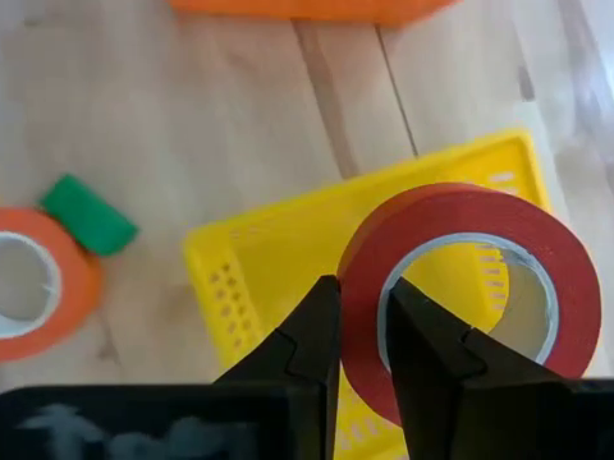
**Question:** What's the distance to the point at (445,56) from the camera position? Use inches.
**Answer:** 9.0in.

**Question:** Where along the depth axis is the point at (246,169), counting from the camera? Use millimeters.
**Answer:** 210mm.

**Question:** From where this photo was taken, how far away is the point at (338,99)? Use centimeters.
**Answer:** 21.8cm.

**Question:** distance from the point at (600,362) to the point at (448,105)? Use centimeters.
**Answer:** 18.6cm.

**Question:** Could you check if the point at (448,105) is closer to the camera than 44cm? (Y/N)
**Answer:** Y.

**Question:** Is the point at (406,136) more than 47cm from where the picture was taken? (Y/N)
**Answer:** N.

